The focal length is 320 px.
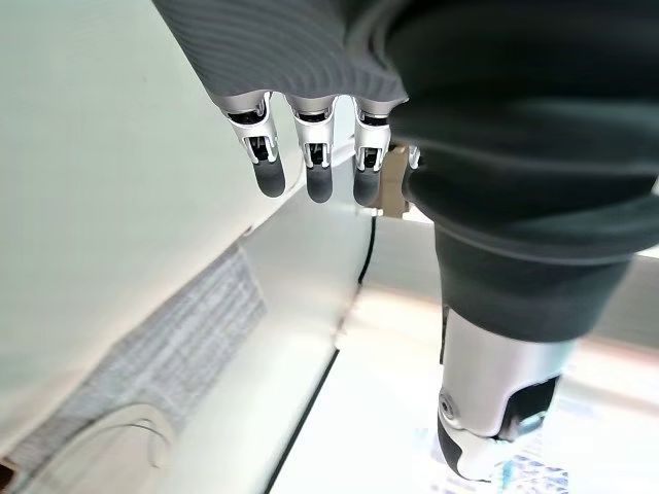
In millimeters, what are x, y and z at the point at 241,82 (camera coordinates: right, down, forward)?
(-23, -45, 79)

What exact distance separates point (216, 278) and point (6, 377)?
755 mm

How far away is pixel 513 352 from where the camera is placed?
83mm

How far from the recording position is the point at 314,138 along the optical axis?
141 mm

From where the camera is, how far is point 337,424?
200.1 cm

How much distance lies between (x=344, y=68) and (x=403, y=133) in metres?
0.019

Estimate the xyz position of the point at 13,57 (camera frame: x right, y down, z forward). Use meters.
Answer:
(-0.217, -0.140, 0.210)

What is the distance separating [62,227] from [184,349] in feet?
2.696

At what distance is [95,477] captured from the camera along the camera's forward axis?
2.651 ft

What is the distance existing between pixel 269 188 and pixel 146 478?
1194 mm

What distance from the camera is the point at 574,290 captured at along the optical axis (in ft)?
0.208

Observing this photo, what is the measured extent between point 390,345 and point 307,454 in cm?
83.3

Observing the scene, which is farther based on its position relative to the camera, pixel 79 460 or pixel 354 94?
pixel 79 460

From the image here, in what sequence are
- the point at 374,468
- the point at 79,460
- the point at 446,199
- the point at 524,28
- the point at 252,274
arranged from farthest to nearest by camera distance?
the point at 374,468
the point at 252,274
the point at 79,460
the point at 446,199
the point at 524,28

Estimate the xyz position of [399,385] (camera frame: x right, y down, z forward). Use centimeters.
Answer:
(42.1, 80.6, 214.5)

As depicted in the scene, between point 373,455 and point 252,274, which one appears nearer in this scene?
point 252,274

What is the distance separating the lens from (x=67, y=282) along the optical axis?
284 mm

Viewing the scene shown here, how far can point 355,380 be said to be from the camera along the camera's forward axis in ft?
7.238

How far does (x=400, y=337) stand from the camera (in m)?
2.215

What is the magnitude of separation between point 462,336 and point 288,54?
8.0cm

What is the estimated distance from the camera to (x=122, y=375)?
2.668ft

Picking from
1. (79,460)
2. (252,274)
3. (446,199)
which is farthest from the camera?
(252,274)

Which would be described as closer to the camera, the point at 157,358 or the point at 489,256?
the point at 489,256
